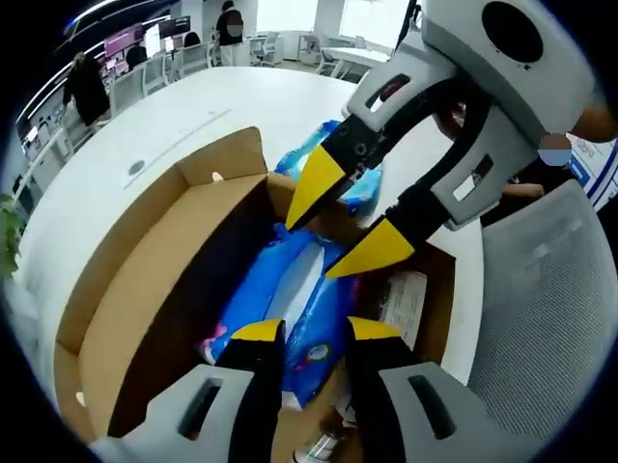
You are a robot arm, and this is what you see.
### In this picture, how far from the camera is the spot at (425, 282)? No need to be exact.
About 5 inches

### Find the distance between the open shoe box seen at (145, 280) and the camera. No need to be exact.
About 4 inches

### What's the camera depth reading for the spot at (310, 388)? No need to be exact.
About 4 inches

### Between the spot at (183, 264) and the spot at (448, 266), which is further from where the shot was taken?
The spot at (448, 266)

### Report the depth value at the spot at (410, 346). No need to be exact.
About 4 inches

